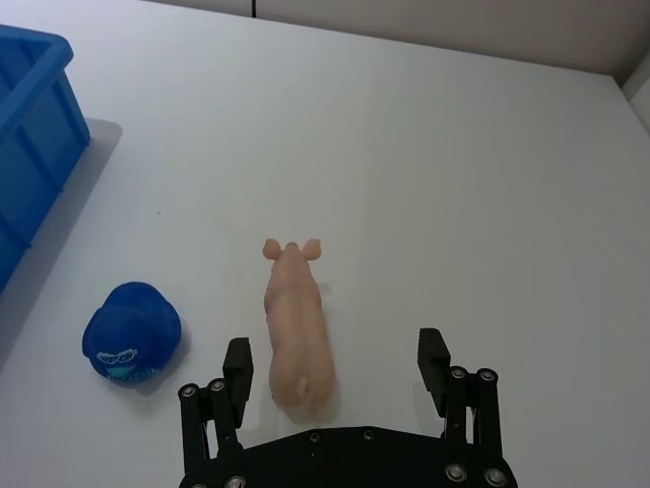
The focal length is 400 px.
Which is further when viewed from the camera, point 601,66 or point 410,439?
point 601,66

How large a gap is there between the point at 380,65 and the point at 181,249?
288mm

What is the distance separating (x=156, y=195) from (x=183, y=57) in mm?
177

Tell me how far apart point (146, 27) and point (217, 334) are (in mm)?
342

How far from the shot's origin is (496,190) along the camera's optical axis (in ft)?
1.048

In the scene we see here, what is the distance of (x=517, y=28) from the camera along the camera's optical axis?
0.436 meters

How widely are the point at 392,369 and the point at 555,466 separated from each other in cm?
9.4

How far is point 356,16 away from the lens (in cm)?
44.1

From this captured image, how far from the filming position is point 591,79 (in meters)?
0.444

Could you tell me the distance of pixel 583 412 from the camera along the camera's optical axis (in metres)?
0.223

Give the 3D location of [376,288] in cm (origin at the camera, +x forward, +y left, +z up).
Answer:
(25.5, -3.4, -2.8)

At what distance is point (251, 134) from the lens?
1.073 ft

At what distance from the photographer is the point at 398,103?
37.8 cm

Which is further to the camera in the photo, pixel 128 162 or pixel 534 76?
pixel 534 76

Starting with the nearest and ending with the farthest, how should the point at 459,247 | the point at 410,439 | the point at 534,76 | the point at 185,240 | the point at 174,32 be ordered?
the point at 410,439 < the point at 185,240 < the point at 459,247 < the point at 174,32 < the point at 534,76

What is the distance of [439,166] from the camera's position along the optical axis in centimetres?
33.0

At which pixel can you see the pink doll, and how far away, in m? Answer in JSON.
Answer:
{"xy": [296, 324], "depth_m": 0.183}

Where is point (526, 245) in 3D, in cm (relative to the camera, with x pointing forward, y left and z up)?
(28.9, -14.8, -0.1)
